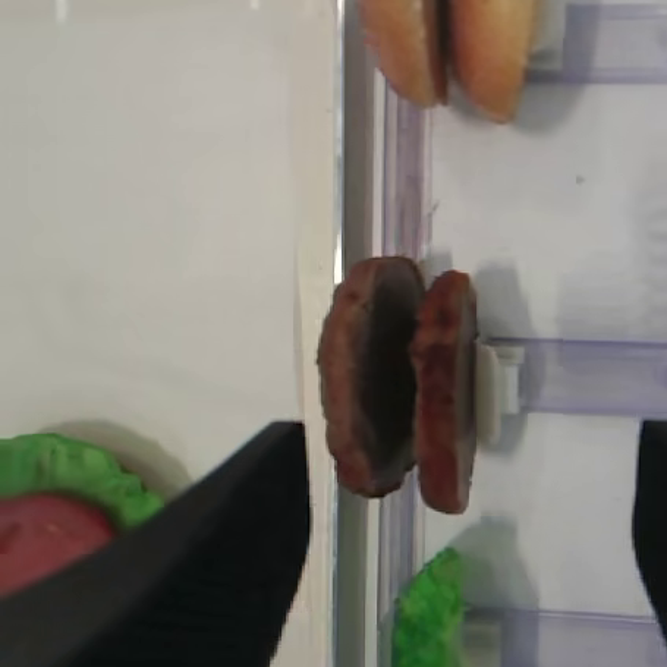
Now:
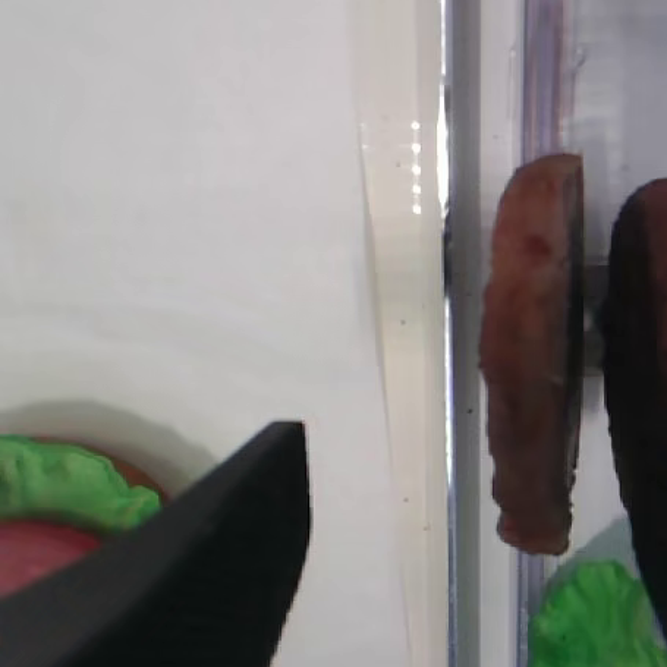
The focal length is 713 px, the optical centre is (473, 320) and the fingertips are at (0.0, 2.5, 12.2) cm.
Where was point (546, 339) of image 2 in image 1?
[349, 345]
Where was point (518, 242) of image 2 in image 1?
[343, 294]
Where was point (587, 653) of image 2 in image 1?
[438, 631]
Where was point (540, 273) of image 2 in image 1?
[350, 310]
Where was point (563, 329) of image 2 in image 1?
[363, 342]
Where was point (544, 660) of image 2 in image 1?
[407, 635]
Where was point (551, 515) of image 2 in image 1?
[360, 457]
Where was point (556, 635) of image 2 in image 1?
[416, 615]
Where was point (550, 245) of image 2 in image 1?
[358, 295]
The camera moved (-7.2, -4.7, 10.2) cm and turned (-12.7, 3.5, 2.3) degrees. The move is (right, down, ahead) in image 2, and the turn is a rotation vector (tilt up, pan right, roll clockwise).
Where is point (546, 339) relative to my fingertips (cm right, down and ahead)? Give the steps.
In image 1: (349, 345)
Lens distortion: small
With the camera's turn undone = (349, 345) rotated by (12.7, -3.5, -2.3) degrees = (299, 191)
Parallax in x = 299 − 546 = -247 px
Pixels from centre = 299 − 473 = -174 px
Depth = (focal length × move right − pixels from centre × move ahead) / parallax = (713 × (-7.2) − (-174) × 10.2) / (-247) = (-5133.6 − (-1774.8)) / (-247) = -3358.8 / (-247) = 13.6 cm
Right of the camera = (x − centre x) × depth / focal length = (546 − 473) × 13.6 / 713 = 1.4 cm
Down from the camera = (y − centre y) × depth / focal length = (339 − 320) × 13.6 / 713 = 0.4 cm
Offset = (right, down, depth) − fingertips = (1.4, 0.4, 13.6) − (0.0, 2.5, 12.2) = (1.4, -2.1, 1.4) cm
Is that point where the fingertips would close? no
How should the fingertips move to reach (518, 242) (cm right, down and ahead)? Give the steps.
In image 1: (343, 294)
Lens distortion: small
With the camera's turn undone = (343, 294) rotated by (12.7, -3.5, -2.3) degrees = (288, 137)
Parallax in x = 288 − 518 = -230 px
Pixels from centre = 288 − 473 = -185 px
Depth = (focal length × move right − pixels from centre × move ahead) / parallax = (713 × (-7.2) − (-185) × 10.2) / (-230) = (-5133.6 − (-1887)) / (-230) = -3246.6 / (-230) = 14.1 cm
Right of the camera = (x − centre x) × depth / focal length = (518 − 473) × 14.1 / 713 = 0.9 cm
Down from the camera = (y − centre y) × depth / focal length = (242 − 320) × 14.1 / 713 = -1.5 cm
Offset = (right, down, depth) − fingertips = (0.9, -1.5, 14.1) − (0.0, 2.5, 12.2) = (0.9, -4.0, 1.9) cm
Is that point where the fingertips would close? no
